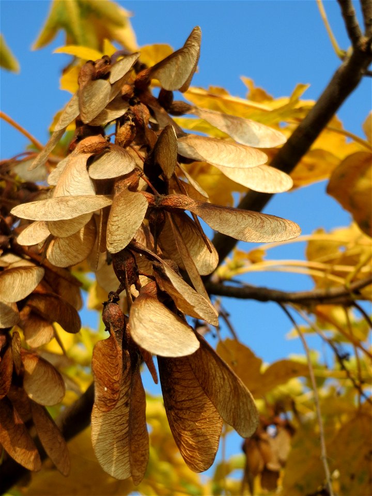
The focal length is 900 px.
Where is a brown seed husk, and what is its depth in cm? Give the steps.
Location: (114, 430)
Edge pixels: (110, 474), (126, 351)
Span in pixels = sqrt((126 - 110)**2 + (474 - 351)**2) = 124 px
Actual span ~ 3.5 cm
Depth = focal length * actual span / span in pixels = 900 * 3.5 / 124 = 25.4 cm
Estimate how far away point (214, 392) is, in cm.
26.0
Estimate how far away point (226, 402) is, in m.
0.260
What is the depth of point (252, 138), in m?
0.343
